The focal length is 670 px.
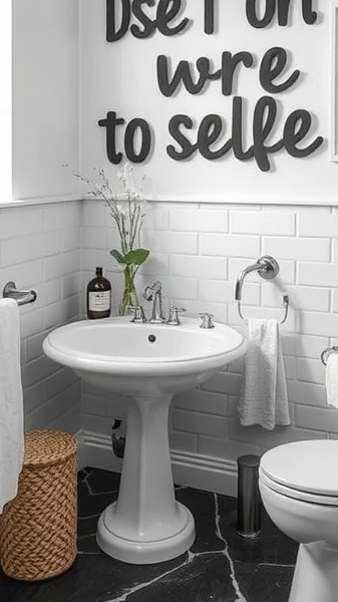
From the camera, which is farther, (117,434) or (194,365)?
(117,434)

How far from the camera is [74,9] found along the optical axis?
270 cm

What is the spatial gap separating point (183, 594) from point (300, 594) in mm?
390

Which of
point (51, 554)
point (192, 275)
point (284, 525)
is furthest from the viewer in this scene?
point (192, 275)

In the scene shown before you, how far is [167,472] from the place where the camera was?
7.96 feet

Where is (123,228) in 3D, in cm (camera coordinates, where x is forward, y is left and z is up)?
(274, 18, 30)

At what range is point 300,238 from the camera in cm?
248

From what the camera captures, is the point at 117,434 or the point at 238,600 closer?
the point at 238,600

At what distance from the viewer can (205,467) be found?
9.18 feet

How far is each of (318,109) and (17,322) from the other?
4.24 ft

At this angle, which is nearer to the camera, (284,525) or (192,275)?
(284,525)

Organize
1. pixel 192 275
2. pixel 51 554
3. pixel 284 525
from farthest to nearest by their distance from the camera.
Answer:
pixel 192 275
pixel 51 554
pixel 284 525

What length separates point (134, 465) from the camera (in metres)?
2.38

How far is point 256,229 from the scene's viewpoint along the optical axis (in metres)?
2.55

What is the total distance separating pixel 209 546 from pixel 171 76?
1738 millimetres

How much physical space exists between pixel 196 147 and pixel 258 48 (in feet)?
1.46

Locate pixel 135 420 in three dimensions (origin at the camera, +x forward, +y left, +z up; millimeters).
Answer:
(2380, 112, -406)

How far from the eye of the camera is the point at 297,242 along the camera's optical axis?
2.49 meters

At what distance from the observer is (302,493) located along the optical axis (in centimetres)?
180

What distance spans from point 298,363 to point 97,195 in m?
1.07

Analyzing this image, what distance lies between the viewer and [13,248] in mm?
2415

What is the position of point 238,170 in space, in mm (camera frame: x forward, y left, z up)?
(2548, -266, 504)

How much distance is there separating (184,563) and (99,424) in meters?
0.81
